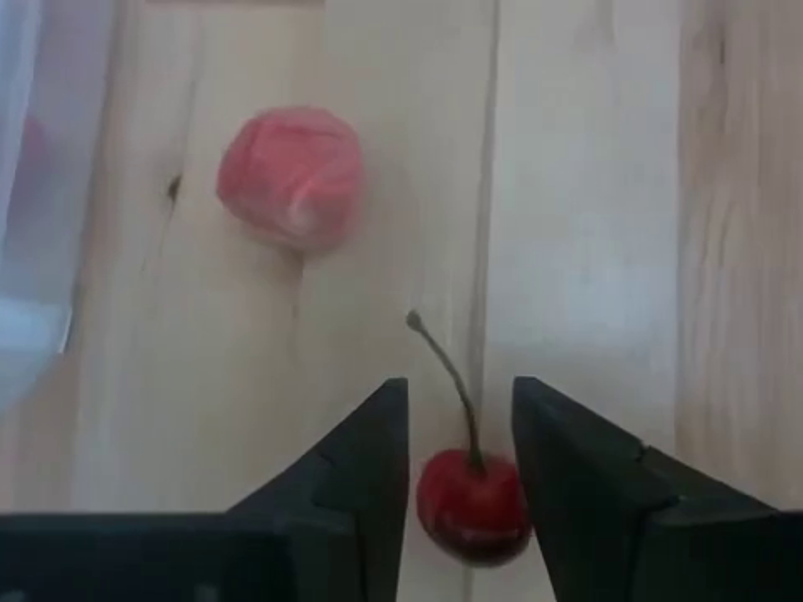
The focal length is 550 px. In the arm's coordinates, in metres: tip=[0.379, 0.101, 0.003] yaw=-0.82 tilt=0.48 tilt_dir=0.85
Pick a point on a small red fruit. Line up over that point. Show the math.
Small red fruit: at (469, 490)
Where the gripper would land: (460, 394)
Gap right in the image ≈ 0.001 m
Gap up in the image ≈ -0.018 m
Image right, in the arm's axes = (cos(yaw), sin(yaw)) = (cos(-0.82), sin(-0.82)) = (0.682, -0.731)
Image up, in the arm's axes = (-sin(yaw), cos(yaw)) = (0.731, 0.682)
Move = gap right × image right + gap up × image up = 0.001 × (0.682, -0.731) + (-0.018) × (0.731, 0.682) = (-0.012, -0.013) m
Goal = tip + move = (0.379, 0.101) + (-0.012, -0.013) = (0.367, 0.088) m
Distance to move = √((-0.012)² + (-0.013)²) = 0.018 m
Lined up before moving (within 0.02 m)? 0.018 < 0.02, so yes
